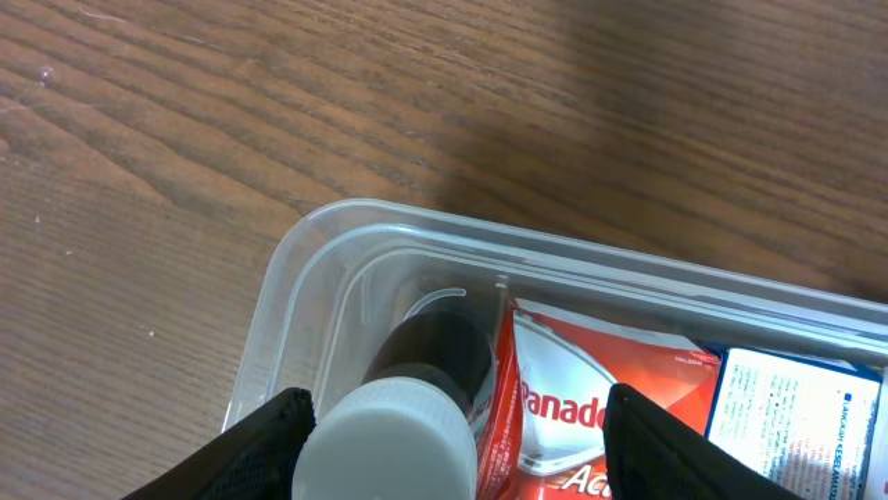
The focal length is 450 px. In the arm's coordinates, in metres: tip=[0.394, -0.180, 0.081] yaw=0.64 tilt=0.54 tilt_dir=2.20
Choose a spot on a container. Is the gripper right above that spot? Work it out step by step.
Container: pixel (375, 257)
Going straight down, the gripper lands at: (442, 410)
Offset right in the image: about -0.029 m
Offset up in the image: about 0.039 m
Image right, in the arm's axes = (cos(yaw), sin(yaw)) = (cos(0.64), sin(0.64)) = (0.802, 0.597)
Image up, in the arm's axes = (-sin(yaw), cos(yaw)) = (-0.597, 0.802)
Move = offset right * image right + offset up * image up = -0.029 * (0.802, 0.597) + 0.039 * (-0.597, 0.802) = (-0.047, 0.014) m
New position = tip + move = (0.394, -0.180) + (-0.047, 0.014) = (0.347, -0.166) m
Distance to move = sqrt((-0.047)^2 + 0.014^2) = 0.049 m
Lined up (within 0.02 m)? 0.049 >= 0.02, so no
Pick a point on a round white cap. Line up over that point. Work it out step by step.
Round white cap: pixel (390, 445)
Going straight down, the gripper lands at: (442, 410)
Offset right in the image: about -0.008 m
Offset up in the image: about 0.001 m
Image right, in the arm's axes = (cos(yaw), sin(yaw)) = (cos(0.64), sin(0.64)) = (0.802, 0.597)
Image up, in the arm's axes = (-sin(yaw), cos(yaw)) = (-0.597, 0.802)
Move = offset right * image right + offset up * image up = -0.008 * (0.802, 0.597) + 0.001 * (-0.597, 0.802) = (-0.007, -0.004) m
New position = tip + move = (0.394, -0.180) + (-0.007, -0.004) = (0.387, -0.184) m
Distance to move = sqrt((-0.007)^2 + (-0.004)^2) = 0.008 m
Lined up before moving (within 0.02 m)? 0.008 < 0.02, so yes
